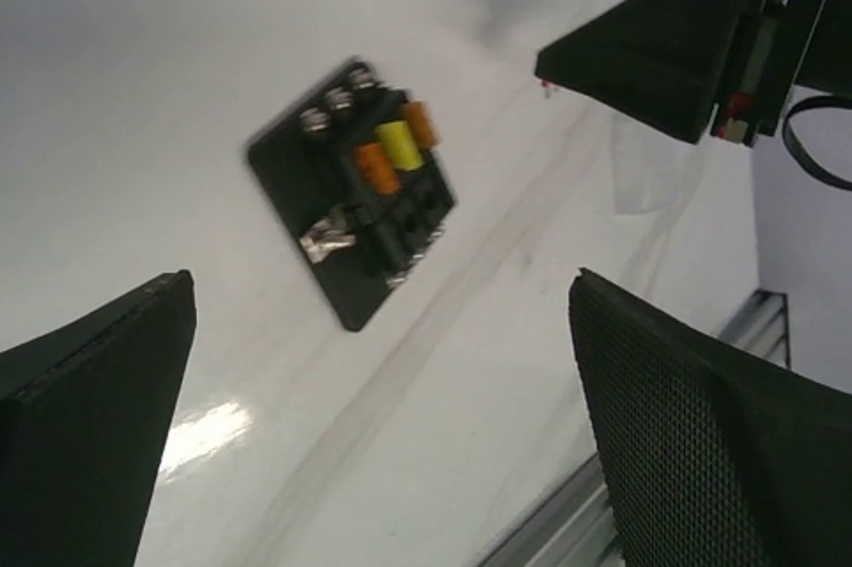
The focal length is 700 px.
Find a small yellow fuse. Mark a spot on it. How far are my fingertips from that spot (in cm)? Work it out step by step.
Where the fingertips would meet: pixel (352, 281), depth ≈ 15.0 cm
Small yellow fuse: pixel (394, 133), depth ≈ 25.3 cm
Ahead = object depth - fingertip depth = 25.3 - 15.0 = 10.3 cm
Right of the fingertips ≈ 1.1 cm
Down from the fingertips ≈ -4.1 cm
Distance = √(ahead² + right² + down²) = √(10.3² + 1.1² + (-4.1)²) = 11.1 cm
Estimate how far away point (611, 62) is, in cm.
28.6
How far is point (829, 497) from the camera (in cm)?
6.2
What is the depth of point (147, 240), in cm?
21.2
